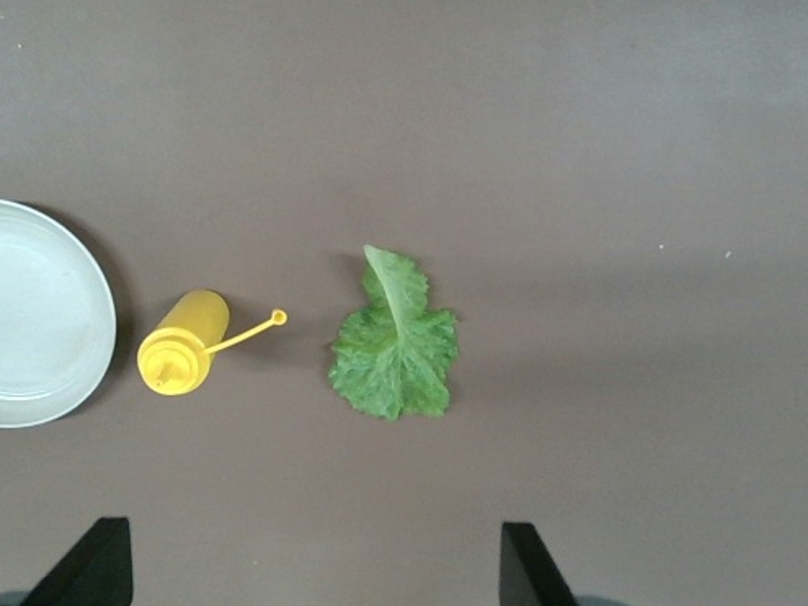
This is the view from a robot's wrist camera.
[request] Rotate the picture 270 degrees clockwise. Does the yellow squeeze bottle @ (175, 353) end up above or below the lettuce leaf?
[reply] Below.
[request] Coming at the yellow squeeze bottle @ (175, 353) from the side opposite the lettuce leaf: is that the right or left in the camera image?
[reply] Left.
